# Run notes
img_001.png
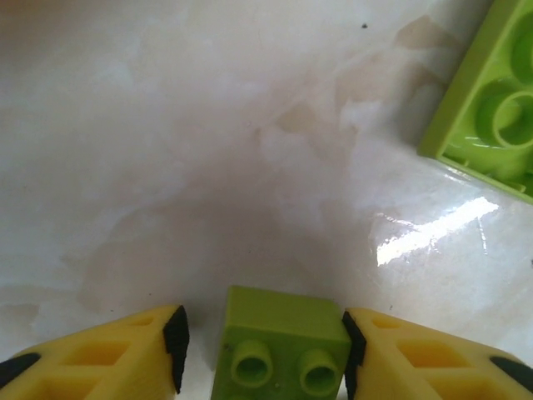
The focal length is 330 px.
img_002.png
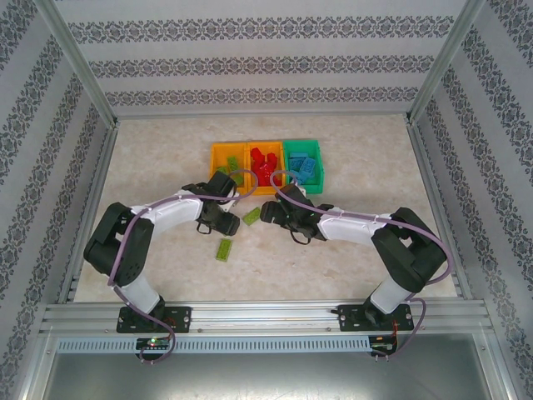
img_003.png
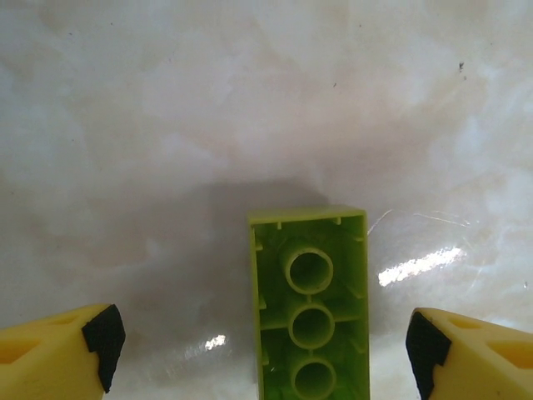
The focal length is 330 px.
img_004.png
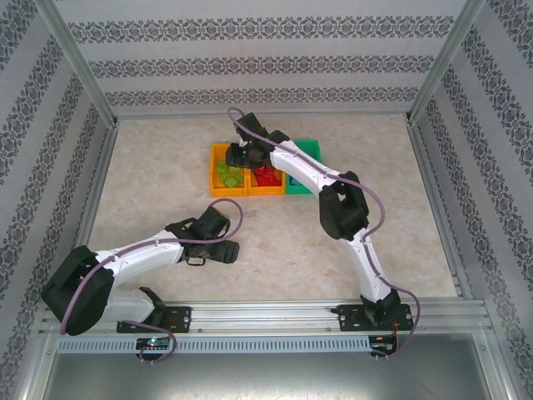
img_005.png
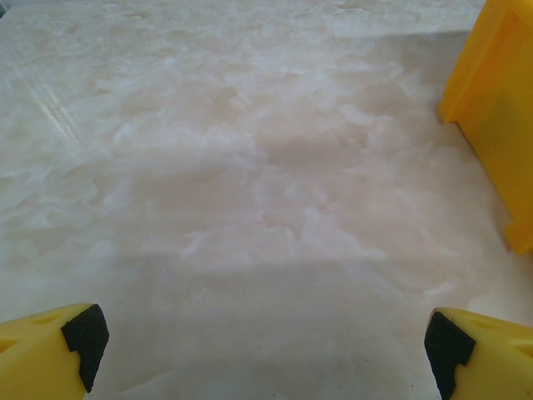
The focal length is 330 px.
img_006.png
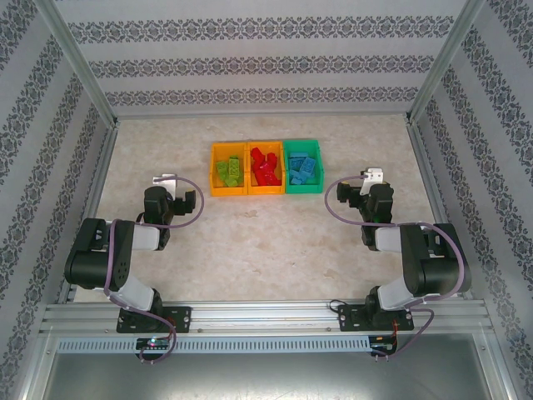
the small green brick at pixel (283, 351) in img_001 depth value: 77 mm
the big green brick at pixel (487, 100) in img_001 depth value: 76 mm
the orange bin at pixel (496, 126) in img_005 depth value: 169 mm
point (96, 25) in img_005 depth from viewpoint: 317 mm
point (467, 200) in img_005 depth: 173 mm
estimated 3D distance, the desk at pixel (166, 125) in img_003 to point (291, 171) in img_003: 42 mm
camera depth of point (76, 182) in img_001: 86 mm
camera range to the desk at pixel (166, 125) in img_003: 103 mm
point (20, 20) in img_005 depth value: 334 mm
